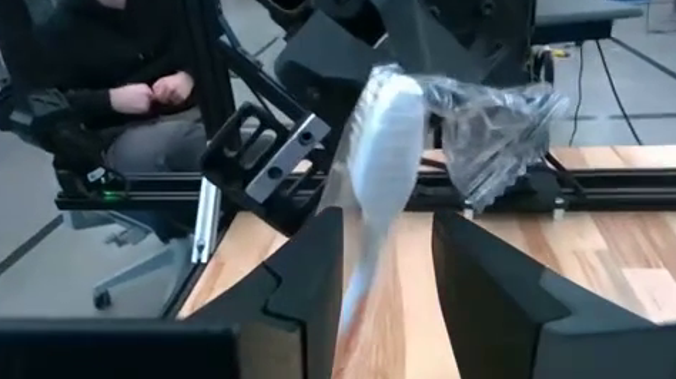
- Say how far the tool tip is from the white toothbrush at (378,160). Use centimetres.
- Approximately 1.7 cm
